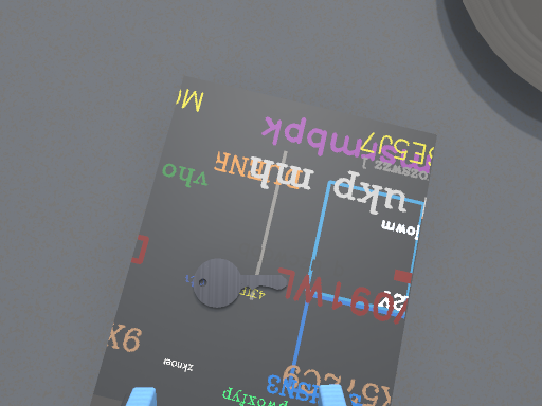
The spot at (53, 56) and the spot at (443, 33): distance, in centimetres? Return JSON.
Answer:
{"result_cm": 24.9}
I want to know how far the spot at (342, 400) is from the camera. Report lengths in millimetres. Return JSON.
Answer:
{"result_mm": 156}
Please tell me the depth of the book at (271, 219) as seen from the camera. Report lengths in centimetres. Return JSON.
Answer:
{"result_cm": 22.8}
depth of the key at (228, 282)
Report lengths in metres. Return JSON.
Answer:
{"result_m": 0.218}
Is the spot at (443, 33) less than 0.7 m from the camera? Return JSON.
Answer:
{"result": true}
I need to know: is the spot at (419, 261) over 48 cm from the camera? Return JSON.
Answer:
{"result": false}
